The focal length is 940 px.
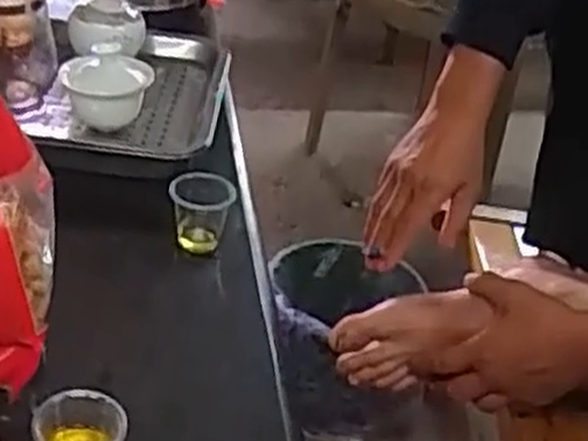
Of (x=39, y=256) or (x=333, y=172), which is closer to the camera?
(x=39, y=256)

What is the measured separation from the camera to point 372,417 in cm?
125.3

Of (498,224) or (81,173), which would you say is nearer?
(81,173)

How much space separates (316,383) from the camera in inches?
48.41

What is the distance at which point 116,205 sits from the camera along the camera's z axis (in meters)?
0.803

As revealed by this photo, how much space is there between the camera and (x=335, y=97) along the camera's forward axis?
2.112 m

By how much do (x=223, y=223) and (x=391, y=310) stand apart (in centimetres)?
22.4

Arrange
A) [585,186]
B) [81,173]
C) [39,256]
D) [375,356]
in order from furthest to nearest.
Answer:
[585,186], [375,356], [81,173], [39,256]

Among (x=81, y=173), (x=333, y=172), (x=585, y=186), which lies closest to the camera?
(x=81, y=173)

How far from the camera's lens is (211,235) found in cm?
74.8

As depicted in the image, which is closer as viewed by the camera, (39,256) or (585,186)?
(39,256)

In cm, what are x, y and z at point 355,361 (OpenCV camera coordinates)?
(5.7, 13.4, 90.5)

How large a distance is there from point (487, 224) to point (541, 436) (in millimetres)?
336

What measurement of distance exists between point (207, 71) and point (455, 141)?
0.253 metres

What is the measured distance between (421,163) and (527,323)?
0.653ft

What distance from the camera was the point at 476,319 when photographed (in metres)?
0.859

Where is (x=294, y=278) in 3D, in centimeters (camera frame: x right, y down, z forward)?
(0.0, 8.2, 134.2)

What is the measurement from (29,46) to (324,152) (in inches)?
46.92

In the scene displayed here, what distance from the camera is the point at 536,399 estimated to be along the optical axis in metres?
0.833

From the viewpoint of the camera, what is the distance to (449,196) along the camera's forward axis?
925 mm

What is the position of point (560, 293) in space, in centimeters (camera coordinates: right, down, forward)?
(22.8, 6.3, 84.1)

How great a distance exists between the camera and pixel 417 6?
5.243 ft

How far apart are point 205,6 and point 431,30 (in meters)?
0.511
